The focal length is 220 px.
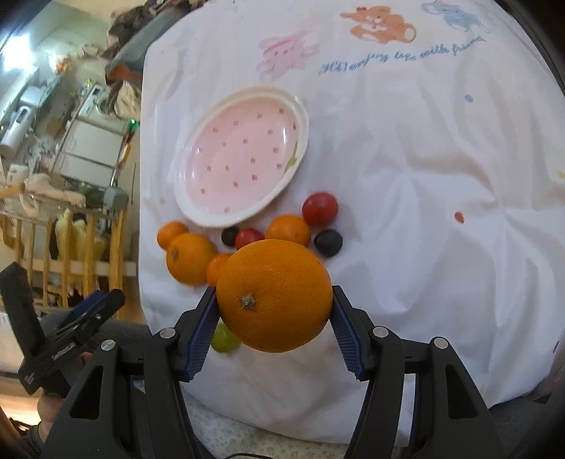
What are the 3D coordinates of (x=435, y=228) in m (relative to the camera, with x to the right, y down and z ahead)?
(0.124, -0.005, 0.133)

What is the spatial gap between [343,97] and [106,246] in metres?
2.039

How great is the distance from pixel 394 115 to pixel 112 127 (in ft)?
9.690

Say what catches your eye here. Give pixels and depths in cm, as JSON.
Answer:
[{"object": "empty pink strawberry-pattern plate", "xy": [244, 155], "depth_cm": 26.6}, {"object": "large orange", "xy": [274, 294], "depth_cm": 9.1}]

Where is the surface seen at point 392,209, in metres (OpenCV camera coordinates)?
(0.098, -0.021, 0.160)

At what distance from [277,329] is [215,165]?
0.252 metres

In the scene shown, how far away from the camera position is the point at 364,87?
18.5cm

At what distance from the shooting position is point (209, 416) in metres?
0.227

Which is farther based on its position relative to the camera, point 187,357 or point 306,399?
point 306,399

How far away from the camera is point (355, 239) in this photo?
6.83 inches

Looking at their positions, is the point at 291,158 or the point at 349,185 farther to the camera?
the point at 291,158

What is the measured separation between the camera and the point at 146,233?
310mm

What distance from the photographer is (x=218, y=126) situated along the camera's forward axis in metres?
0.289

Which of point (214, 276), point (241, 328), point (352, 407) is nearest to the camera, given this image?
point (241, 328)

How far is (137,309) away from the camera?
1.222 metres

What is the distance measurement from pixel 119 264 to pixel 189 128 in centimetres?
130.8

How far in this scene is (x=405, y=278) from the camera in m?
0.136

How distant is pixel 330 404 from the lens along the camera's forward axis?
14.3 cm
